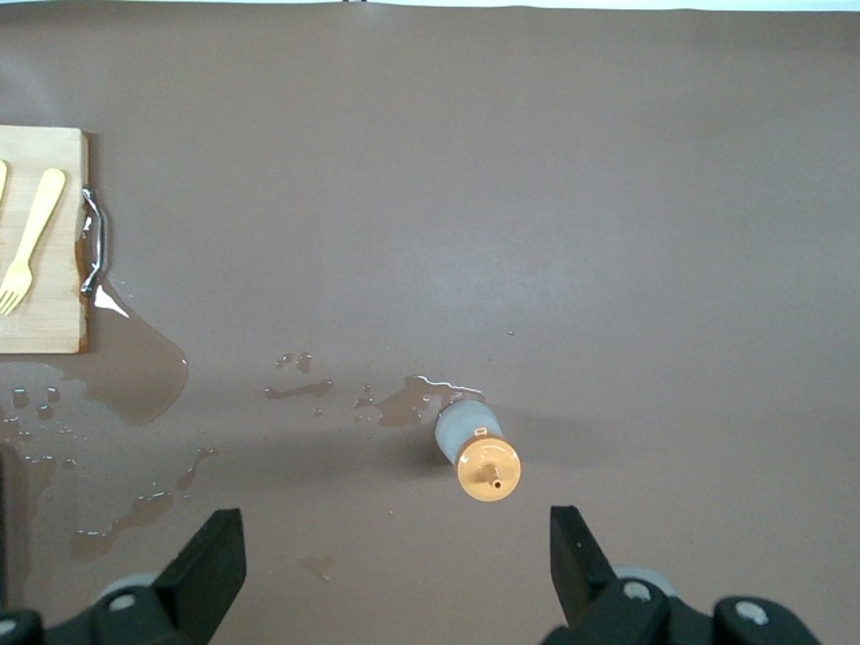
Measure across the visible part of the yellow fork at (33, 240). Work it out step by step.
Physical size ~ 16.3 cm
Edges: (5, 315), (61, 169)
Size in pixels = sqrt((61 - 5)**2 + (315 - 169)**2) = 156 px
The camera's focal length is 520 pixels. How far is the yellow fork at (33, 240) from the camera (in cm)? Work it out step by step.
Depth = focal length * physical size / size in pixels = 520 * 16.3 / 156 = 54.3 cm
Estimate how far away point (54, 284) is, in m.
0.542
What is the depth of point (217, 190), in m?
0.570
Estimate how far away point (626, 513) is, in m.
0.599
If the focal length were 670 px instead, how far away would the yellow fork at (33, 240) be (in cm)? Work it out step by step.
Depth = focal length * physical size / size in pixels = 670 * 16.3 / 156 = 70.0 cm
